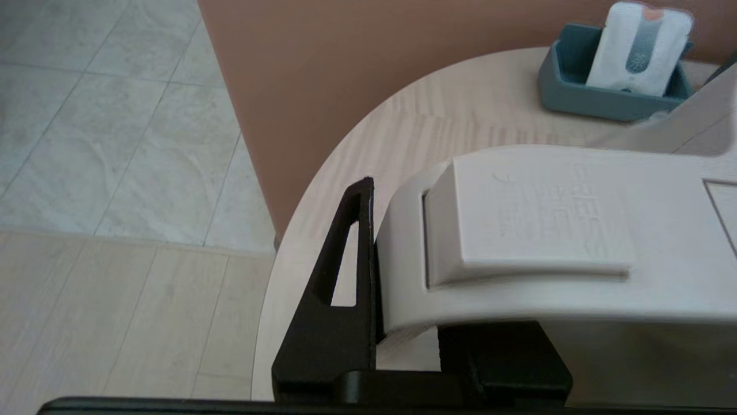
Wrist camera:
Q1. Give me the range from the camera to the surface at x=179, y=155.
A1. 1202 millimeters

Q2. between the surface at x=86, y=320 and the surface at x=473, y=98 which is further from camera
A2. The surface at x=86, y=320

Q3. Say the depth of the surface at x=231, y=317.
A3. 979 millimeters

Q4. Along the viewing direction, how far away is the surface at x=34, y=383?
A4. 877 millimeters

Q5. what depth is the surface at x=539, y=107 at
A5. 351 millimeters

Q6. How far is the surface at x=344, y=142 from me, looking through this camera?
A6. 313 millimeters

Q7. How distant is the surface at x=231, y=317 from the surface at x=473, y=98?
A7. 866 millimeters

